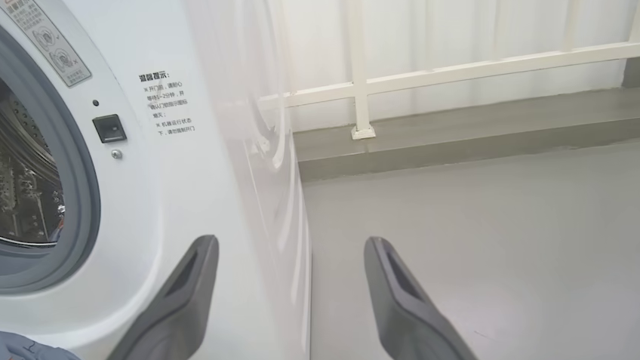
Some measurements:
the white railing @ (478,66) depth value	119.6 cm
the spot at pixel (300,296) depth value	57.6 cm
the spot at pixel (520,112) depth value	124.4 cm
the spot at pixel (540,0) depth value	114.3 cm
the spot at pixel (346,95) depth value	122.3 cm
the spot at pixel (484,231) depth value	84.6 cm
